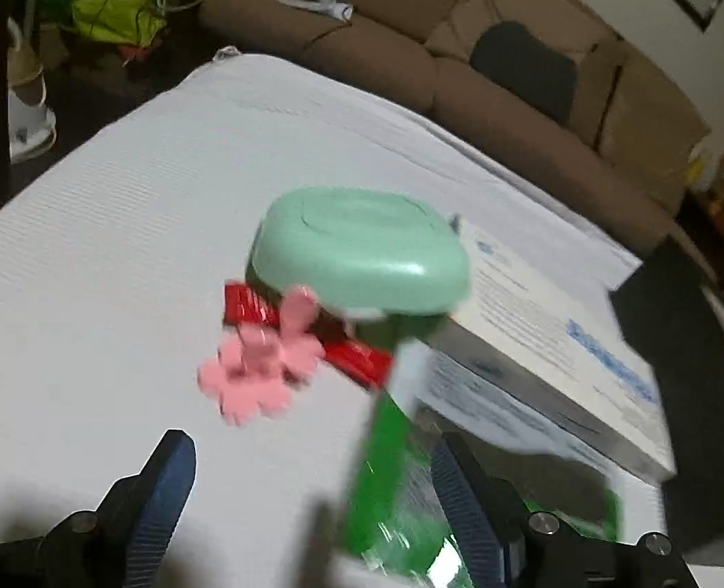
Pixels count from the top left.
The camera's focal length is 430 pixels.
As seen in the photo, which lies farther from the camera: the spot at (613, 254) or the mint green lid at (364, 257)? Answer in a sentence.
Answer:
Depth comparison of the spot at (613, 254) and the mint green lid at (364, 257): the farther is the spot at (613, 254).
Which lies at a shorter distance from the camera: the spot at (615, 25) or the red wrapper at (357, 358)? Answer in a sentence.
Answer:
Depth-wise, of the spot at (615, 25) and the red wrapper at (357, 358), the nearer is the red wrapper at (357, 358).
distance from camera to the spot at (205, 506)? Roughly is fine. Answer in a sentence.
Answer:
In camera coordinates, the spot at (205, 506) has a depth of 151 mm.
Give the range difference of the spot at (384, 3) relative to the spot at (45, 269). Roughly is fine. Answer in a sentence.
Answer:
In this image, the spot at (384, 3) is behind the spot at (45, 269) by roughly 1006 mm.
does the spot at (619, 41) exceed 2700 mm in distance from the camera
(yes/no)
Answer:
no
Estimate the true distance between the red wrapper at (357, 358) and the spot at (384, 3). Roughly is fine. Answer in a sentence.
Answer:
Measured point to point, the red wrapper at (357, 358) and the spot at (384, 3) are 1397 mm apart.
